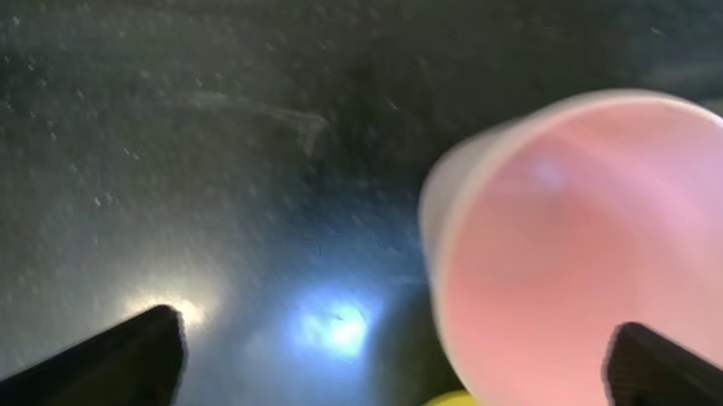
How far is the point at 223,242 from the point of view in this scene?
0.588 ft

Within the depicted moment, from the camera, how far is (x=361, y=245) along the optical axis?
18.4 cm

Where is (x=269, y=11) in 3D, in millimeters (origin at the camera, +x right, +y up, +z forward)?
(-32, 68, 169)

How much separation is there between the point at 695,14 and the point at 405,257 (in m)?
0.15

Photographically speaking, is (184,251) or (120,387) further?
(184,251)

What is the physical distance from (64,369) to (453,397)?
159mm

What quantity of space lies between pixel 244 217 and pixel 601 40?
153 millimetres

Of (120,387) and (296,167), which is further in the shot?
(296,167)

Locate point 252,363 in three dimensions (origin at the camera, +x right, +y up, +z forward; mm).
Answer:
(-42, -62, 186)

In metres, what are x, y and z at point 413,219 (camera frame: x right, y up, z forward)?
(0.020, -0.006, 0.185)

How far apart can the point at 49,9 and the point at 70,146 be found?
0.152 ft

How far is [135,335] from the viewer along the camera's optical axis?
0.271 ft

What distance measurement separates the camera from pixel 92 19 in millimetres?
164

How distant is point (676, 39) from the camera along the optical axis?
7.29 inches

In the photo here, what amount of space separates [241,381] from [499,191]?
0.12 metres

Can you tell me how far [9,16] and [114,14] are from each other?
0.03 meters

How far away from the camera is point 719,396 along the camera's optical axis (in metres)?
0.06

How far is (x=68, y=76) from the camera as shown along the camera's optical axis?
0.545 feet

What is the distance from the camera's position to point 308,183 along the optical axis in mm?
180

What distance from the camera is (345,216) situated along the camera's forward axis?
182 millimetres
